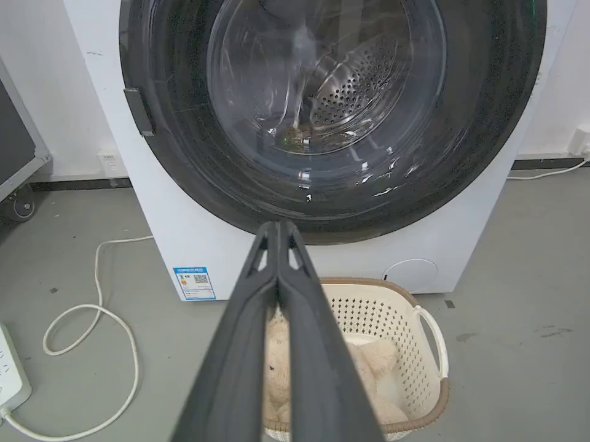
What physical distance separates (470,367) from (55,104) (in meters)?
1.332

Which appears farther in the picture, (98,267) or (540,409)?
(98,267)

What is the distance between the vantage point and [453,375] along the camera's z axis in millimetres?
560

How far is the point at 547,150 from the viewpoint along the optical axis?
40.88 inches

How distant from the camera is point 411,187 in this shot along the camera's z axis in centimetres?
43.4

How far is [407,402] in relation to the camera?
0.480m

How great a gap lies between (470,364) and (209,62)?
0.683m

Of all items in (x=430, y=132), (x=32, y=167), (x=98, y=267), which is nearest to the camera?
(x=430, y=132)

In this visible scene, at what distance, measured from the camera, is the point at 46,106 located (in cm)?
91.9

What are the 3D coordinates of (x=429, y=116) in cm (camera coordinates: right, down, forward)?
(18.6, -14.4, 41.3)

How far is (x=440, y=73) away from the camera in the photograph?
39.1cm

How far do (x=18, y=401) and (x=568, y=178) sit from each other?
5.352 ft

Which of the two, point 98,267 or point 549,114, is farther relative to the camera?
point 549,114

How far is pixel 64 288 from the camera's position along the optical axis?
0.752m

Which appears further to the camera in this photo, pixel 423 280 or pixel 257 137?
pixel 423 280

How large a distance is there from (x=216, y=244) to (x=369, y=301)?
0.303m

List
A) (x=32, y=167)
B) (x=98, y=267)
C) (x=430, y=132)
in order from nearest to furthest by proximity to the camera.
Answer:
(x=430, y=132)
(x=98, y=267)
(x=32, y=167)

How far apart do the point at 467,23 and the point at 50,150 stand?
127.2cm

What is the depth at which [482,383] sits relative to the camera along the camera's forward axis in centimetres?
54.8

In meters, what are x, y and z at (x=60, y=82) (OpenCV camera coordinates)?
(-0.727, -0.429, 0.874)

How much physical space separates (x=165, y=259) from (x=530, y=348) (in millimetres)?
737

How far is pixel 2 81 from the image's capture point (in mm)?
832

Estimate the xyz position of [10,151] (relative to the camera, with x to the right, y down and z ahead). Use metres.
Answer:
(-0.887, -0.215, 0.873)
